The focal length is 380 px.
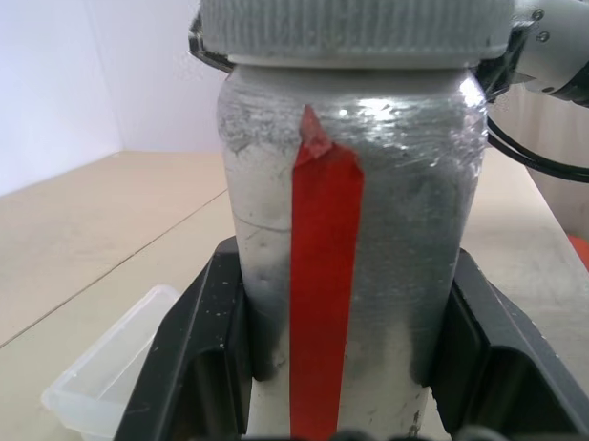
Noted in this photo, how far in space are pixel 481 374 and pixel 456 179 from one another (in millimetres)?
32

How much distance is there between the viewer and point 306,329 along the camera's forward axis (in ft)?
0.212

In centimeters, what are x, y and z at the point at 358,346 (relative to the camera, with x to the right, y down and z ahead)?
(1.1, 2.2, 6.6)

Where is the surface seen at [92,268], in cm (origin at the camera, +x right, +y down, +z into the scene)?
(-19.9, 4.8, 36.8)

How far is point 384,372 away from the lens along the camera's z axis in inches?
2.74

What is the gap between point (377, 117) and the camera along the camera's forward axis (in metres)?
0.056

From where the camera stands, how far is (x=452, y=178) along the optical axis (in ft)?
0.190

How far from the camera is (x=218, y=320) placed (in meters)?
0.062

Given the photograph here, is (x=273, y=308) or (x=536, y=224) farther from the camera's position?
(x=536, y=224)

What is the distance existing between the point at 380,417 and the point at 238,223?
4.9 centimetres

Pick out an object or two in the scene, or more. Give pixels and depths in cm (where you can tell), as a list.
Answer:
- jar (356, 278): 6.0 cm
- box (109, 381)

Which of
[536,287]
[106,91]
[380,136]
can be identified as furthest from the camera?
[106,91]

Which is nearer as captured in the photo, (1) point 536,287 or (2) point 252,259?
(2) point 252,259

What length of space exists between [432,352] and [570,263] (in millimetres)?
323

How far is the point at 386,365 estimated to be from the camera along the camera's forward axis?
0.226 feet

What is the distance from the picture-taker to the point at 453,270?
67mm

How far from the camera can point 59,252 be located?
0.405 meters
